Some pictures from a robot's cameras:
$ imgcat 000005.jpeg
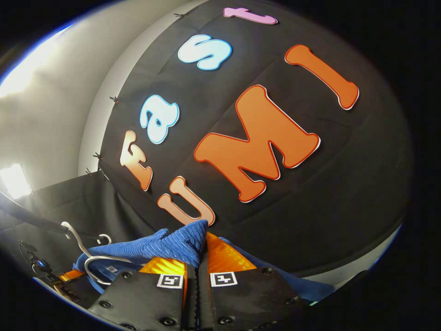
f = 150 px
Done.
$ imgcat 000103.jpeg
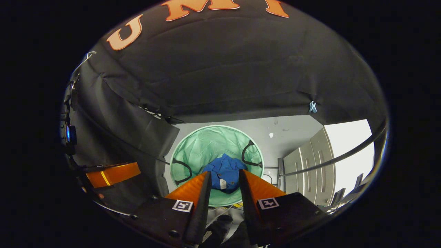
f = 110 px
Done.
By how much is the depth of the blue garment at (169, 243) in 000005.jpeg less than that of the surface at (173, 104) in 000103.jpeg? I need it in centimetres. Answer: 76.7 cm
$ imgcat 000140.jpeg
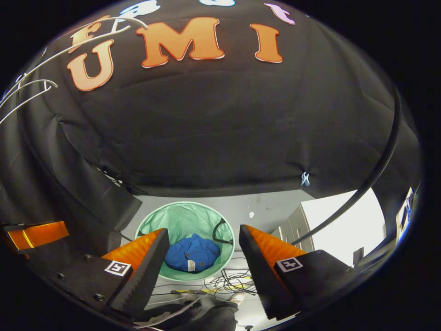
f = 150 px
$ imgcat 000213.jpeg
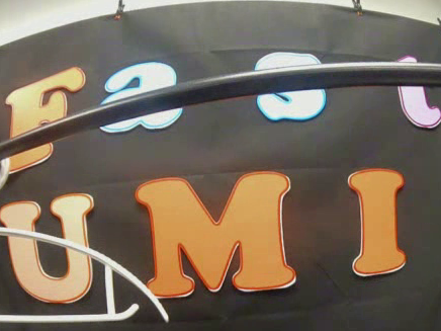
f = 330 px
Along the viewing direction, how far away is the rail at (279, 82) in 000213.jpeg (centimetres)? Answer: Approx. 20.0 cm
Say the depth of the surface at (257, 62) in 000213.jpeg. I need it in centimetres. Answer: Approx. 90.3 cm
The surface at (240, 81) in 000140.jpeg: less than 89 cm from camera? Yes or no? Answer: Yes
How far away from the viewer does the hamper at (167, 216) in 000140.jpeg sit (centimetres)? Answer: Approx. 63.2 cm
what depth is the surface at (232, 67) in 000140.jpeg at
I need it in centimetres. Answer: Approx. 51.8 cm
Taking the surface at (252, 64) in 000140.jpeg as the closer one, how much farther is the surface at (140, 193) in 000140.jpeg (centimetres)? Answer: Approx. 66.4 cm
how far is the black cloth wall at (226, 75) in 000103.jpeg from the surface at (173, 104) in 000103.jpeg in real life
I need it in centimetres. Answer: Approx. 52.9 cm
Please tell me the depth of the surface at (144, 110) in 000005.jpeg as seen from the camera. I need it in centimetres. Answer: Approx. 62.3 cm
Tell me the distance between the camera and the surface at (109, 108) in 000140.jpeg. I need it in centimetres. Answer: Approx. 55.1 cm
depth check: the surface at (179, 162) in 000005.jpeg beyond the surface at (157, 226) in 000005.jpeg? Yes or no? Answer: No
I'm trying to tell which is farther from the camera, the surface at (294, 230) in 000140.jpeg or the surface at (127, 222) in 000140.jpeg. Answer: The surface at (127, 222) in 000140.jpeg
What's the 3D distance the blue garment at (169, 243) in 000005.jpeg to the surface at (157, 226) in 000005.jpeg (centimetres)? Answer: Approx. 85.6 cm
